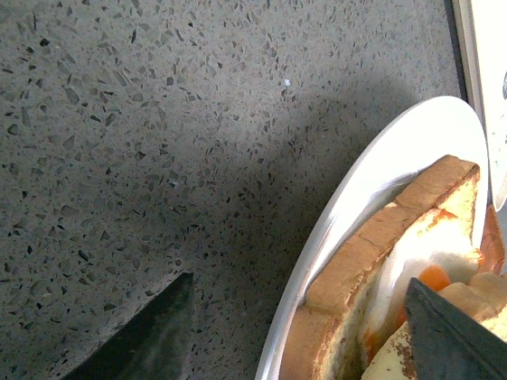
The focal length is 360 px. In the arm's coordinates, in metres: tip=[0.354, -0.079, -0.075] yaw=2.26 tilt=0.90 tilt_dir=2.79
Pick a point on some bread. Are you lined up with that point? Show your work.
Bread: at (320, 374)
Going straight down, the gripper lands at: (294, 297)
Error right in the picture ≈ 0.038 m
Error up in the picture ≈ -0.045 m
Picture right, in the arm's axes = (cos(yaw), sin(yaw)) = (cos(2.26), sin(2.26)) = (-0.636, 0.772)
Picture up, in the arm's axes = (-sin(yaw), cos(yaw)) = (-0.772, -0.636)
Move = error right × picture right + error up × picture up = 0.038 × (-0.636, 0.772) + (-0.045) × (-0.772, -0.636) = (0.011, 0.058) m
New position = tip + move = (0.354, -0.079) + (0.011, 0.058) = (0.365, -0.021) m
Length of the move = √(0.011² + 0.058²) = 0.059 m
Lined up (within 0.02 m)? 0.059 ≥ 0.02, so no
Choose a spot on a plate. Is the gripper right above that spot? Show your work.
Plate: at (440, 126)
Going straight down, the gripper lands at: (294, 297)
Error right in the picture ≈ 0.090 m
Error up in the picture ≈ 0.057 m
Picture right, in the arm's axes = (cos(yaw), sin(yaw)) = (cos(2.26), sin(2.26)) = (-0.636, 0.772)
Picture up, in the arm's axes = (-sin(yaw), cos(yaw)) = (-0.772, -0.636)
Move = error right × picture right + error up × picture up = 0.090 × (-0.636, 0.772) + 0.057 × (-0.772, -0.636) = (-0.101, 0.033) m
New position = tip + move = (0.354, -0.079) + (-0.101, 0.033) = (0.253, -0.046) m
Length of the move = √((-0.101)² + 0.033²) = 0.106 m
Lined up (within 0.02 m)? 0.106 ≥ 0.02, so no
